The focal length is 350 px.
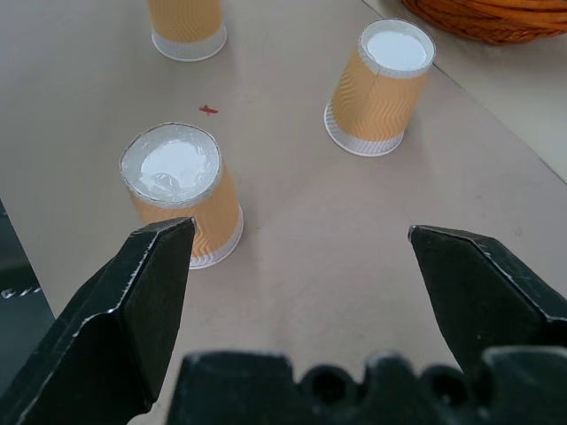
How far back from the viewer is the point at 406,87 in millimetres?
245

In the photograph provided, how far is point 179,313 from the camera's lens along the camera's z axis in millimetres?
84

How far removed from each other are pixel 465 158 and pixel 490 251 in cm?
26.6

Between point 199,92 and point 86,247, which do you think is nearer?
point 86,247

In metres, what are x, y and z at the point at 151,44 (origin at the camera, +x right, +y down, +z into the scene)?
(-0.128, -0.165, 0.344)

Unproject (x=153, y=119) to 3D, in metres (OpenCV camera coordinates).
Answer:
(-0.111, -0.080, 0.307)

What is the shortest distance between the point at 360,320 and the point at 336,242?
2.33 inches

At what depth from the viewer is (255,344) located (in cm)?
23.4

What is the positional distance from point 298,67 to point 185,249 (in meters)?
0.292

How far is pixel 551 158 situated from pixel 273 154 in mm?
248

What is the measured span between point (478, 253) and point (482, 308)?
0.011 m

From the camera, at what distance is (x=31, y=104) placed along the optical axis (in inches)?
11.87

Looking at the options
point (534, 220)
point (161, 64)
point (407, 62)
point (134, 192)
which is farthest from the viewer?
point (161, 64)

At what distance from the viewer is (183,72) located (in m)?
0.331

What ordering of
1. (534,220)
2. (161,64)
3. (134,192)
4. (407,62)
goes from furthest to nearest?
(161,64)
(534,220)
(407,62)
(134,192)

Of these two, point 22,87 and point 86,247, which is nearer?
point 86,247

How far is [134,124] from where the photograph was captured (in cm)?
30.3

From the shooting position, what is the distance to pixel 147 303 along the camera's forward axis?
0.065 m

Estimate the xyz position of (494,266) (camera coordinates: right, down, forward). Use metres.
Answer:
(0.042, 0.011, 0.069)

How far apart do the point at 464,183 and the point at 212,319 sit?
0.230 m

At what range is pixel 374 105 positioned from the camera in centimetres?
25.9

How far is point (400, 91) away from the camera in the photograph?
9.72 inches

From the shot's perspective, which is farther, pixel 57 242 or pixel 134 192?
pixel 57 242
